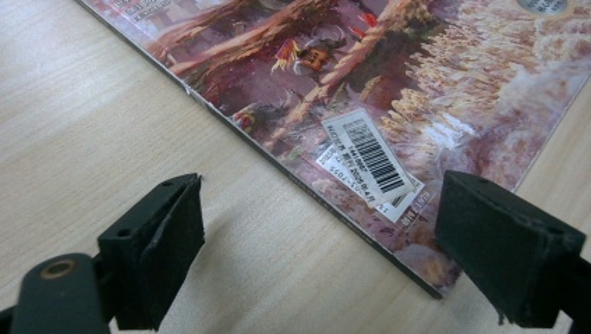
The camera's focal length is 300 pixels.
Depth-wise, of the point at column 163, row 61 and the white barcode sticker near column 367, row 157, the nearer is the white barcode sticker near column 367, row 157.
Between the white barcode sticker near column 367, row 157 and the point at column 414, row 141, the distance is 0.021 m.
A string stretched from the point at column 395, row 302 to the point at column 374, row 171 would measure 0.045 m.
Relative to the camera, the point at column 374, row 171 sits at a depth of 0.112 m.
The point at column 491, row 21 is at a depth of 0.151 m.
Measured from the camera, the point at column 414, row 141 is 0.118 m away.
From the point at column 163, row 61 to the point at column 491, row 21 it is 0.162 m.
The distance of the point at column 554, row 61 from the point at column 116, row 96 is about 0.201 m.
